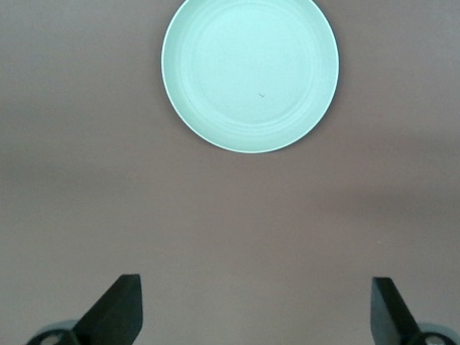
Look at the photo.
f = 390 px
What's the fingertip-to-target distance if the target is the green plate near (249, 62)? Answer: Close to 392 millimeters.
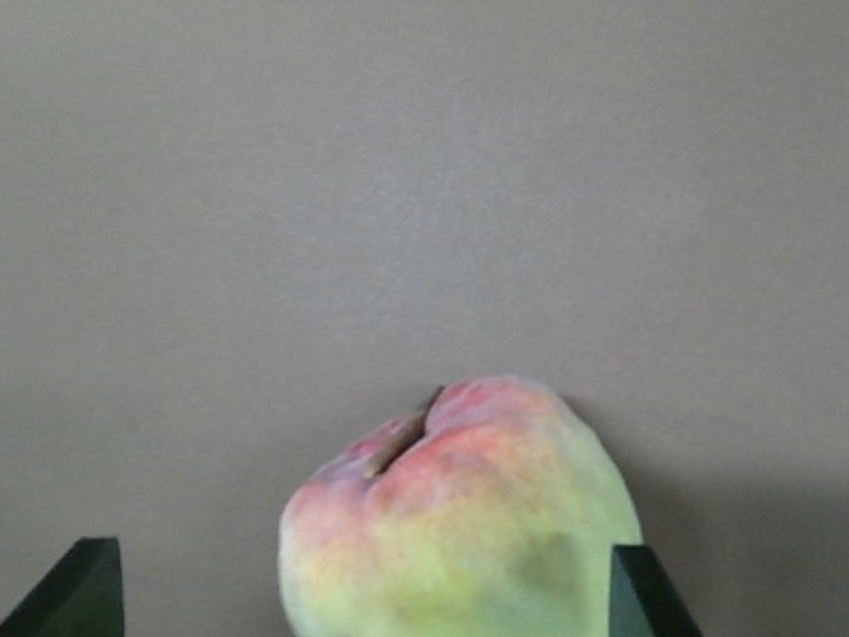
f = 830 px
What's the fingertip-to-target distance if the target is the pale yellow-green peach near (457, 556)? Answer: Close to 19 millimeters.
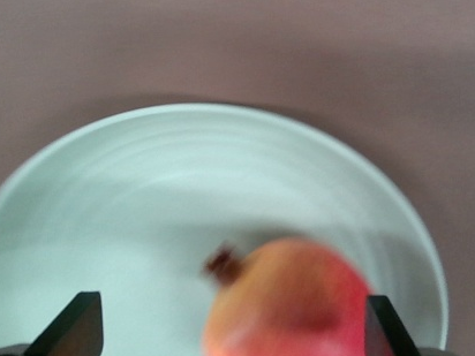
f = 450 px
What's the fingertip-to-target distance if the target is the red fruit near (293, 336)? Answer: Close to 25 millimeters.
